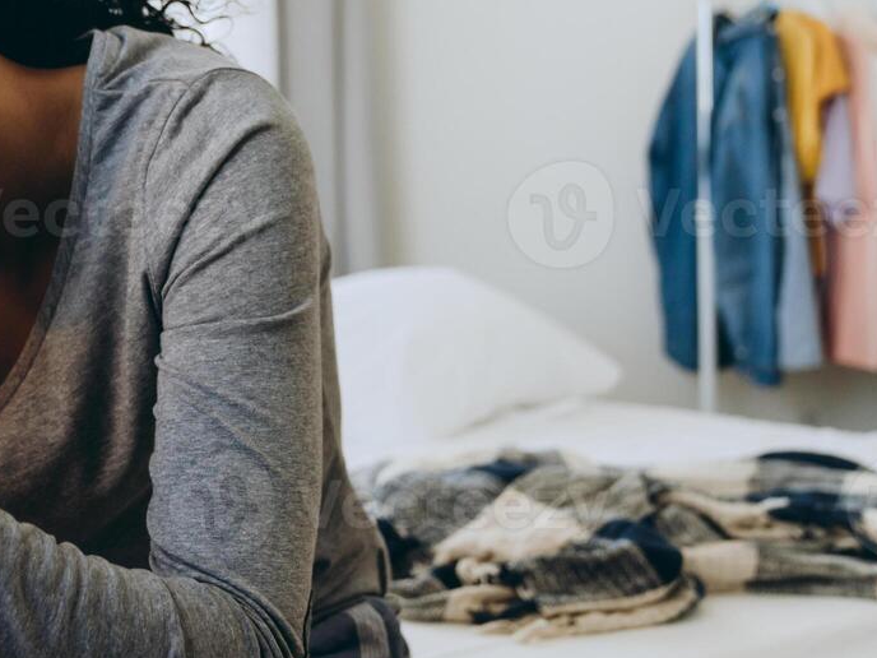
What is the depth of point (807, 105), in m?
2.928
